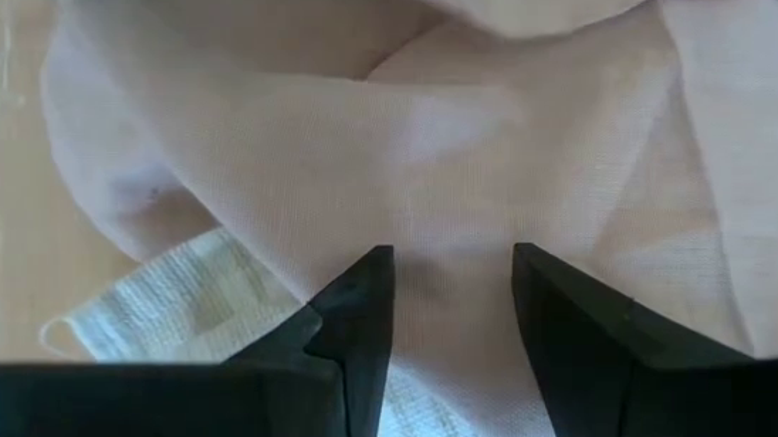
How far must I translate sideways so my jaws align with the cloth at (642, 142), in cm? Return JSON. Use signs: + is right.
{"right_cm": 5}
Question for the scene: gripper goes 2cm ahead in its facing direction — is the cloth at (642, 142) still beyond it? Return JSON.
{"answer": true}
